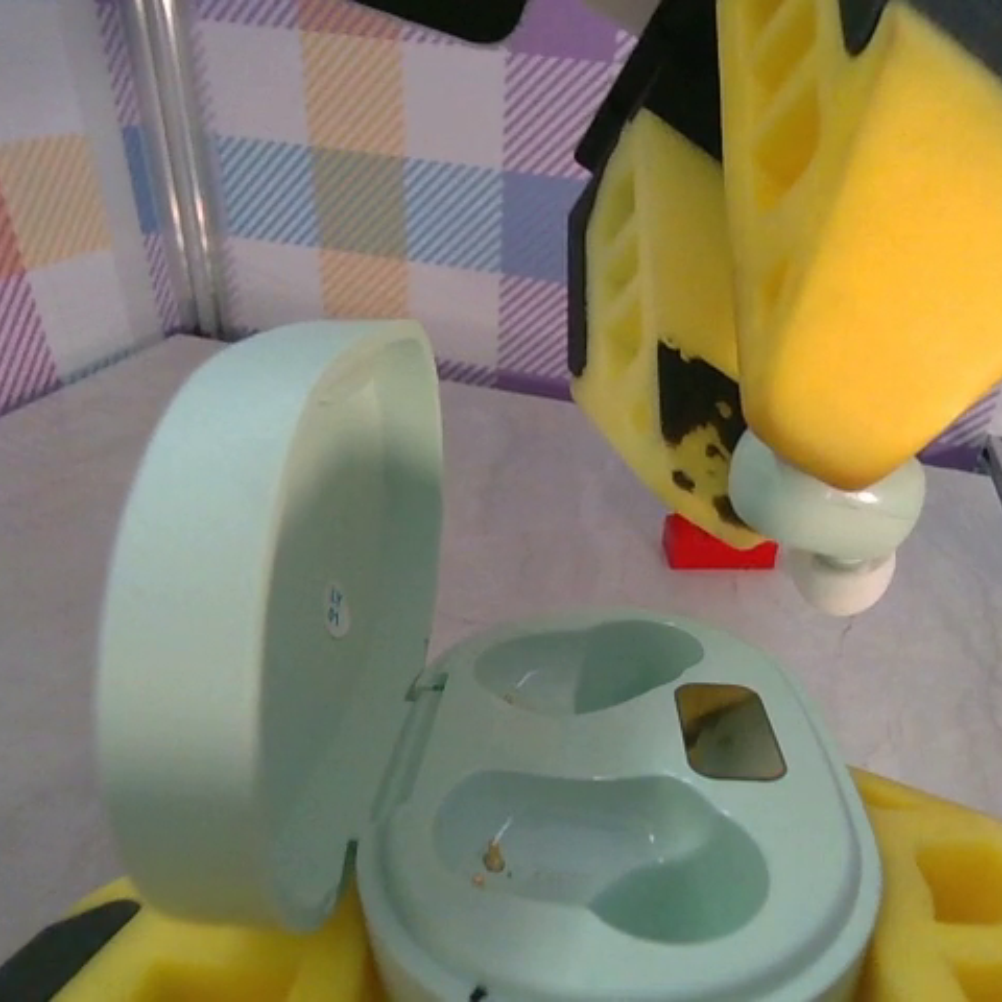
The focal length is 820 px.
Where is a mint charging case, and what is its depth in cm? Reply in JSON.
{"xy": [593, 804], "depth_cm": 6.6}
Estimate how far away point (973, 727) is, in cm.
39.5
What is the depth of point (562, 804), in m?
0.067
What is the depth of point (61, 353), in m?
0.652
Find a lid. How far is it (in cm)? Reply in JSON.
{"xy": [259, 792], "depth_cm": 4.6}
